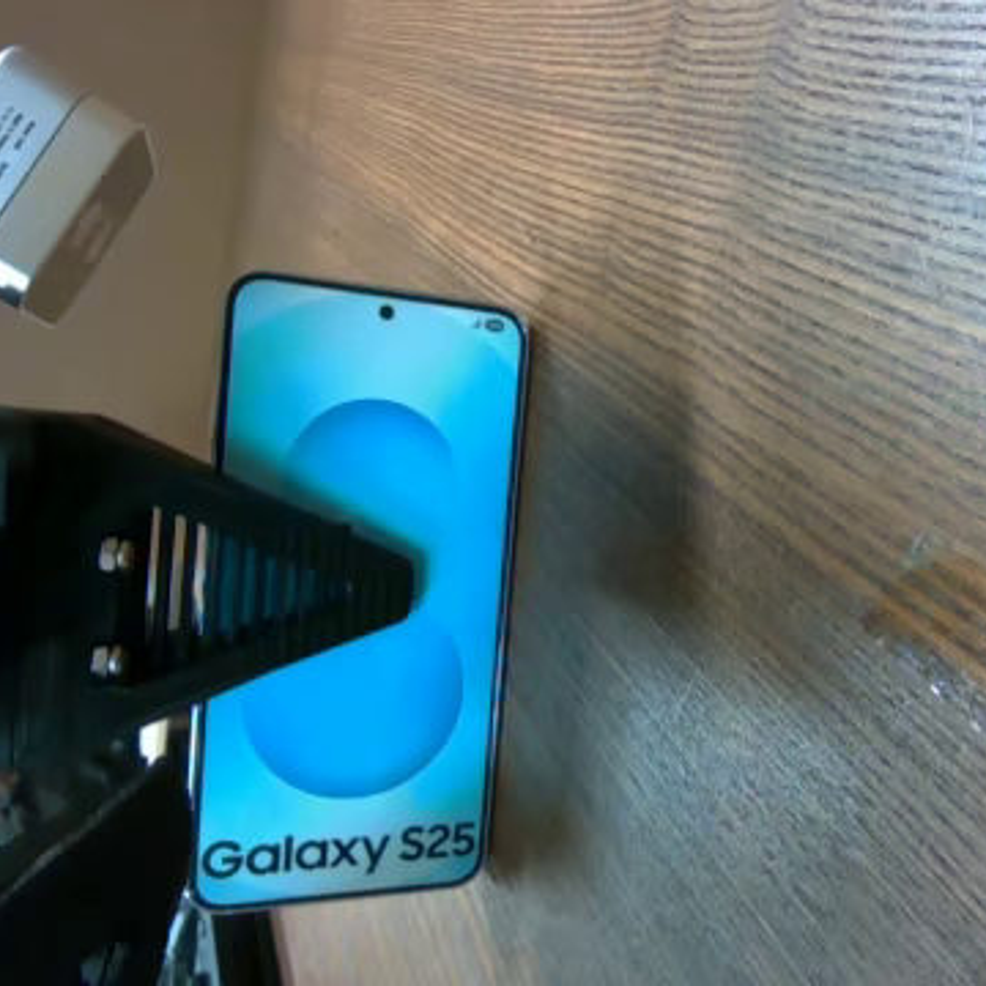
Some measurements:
**Question:** Say whether the phone located at 373,373 is left of the gripper.
**Answer:** yes

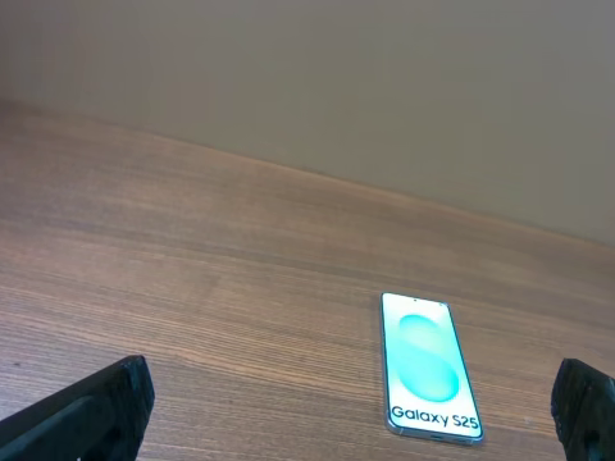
**Question:** Say whether the phone located at 431,409 is left of the gripper.
**Answer:** no

